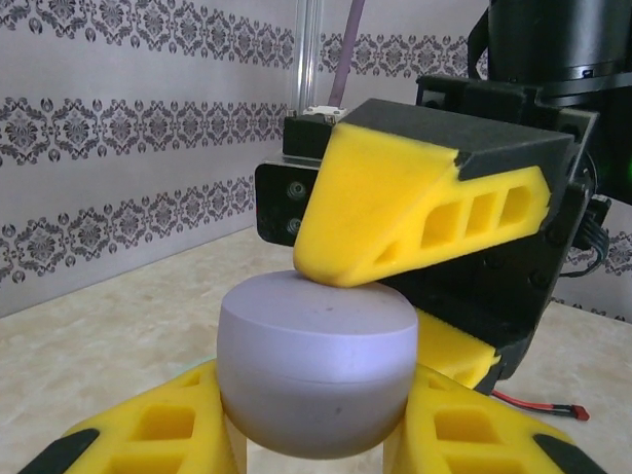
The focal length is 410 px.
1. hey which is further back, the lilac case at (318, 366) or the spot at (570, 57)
The spot at (570, 57).
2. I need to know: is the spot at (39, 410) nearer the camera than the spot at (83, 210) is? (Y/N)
Y.
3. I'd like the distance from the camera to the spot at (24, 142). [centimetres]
About 43.2 centimetres.
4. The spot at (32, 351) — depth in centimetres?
About 39.9 centimetres.
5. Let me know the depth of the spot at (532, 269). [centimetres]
About 13.2 centimetres.
